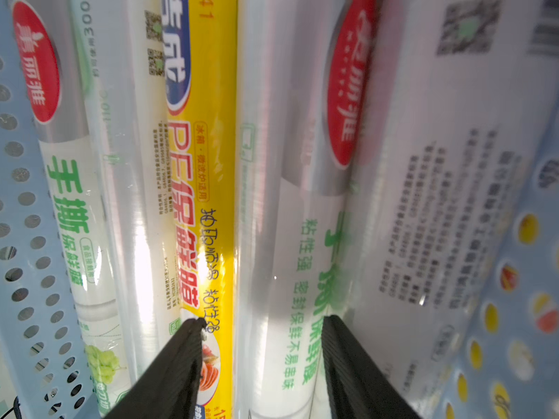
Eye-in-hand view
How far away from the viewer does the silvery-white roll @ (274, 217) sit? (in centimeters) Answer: 8.6
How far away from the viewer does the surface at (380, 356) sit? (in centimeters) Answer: 8.5
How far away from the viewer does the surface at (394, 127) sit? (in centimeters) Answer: 6.9
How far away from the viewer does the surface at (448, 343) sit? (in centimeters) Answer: 8.3
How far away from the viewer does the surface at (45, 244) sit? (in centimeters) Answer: 15.2
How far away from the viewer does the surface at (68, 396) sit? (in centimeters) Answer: 18.6
